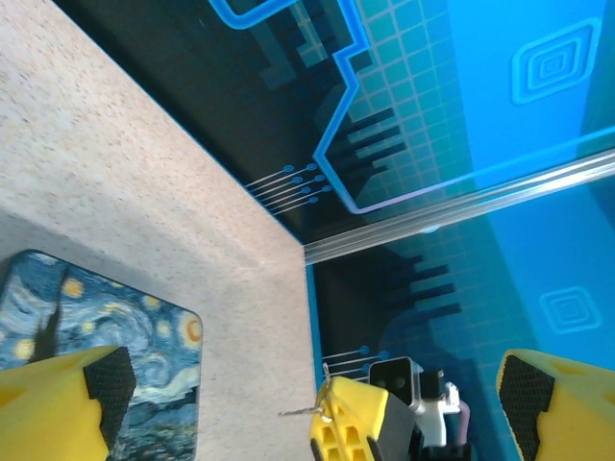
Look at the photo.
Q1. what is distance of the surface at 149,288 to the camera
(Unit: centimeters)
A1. 41.0 cm

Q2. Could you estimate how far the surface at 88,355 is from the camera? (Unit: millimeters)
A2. 83 mm

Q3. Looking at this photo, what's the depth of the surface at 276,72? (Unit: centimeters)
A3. 53.3 cm

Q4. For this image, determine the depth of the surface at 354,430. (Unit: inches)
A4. 8.9 in

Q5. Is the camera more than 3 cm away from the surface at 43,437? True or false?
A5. true

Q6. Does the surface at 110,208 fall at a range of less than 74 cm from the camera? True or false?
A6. true

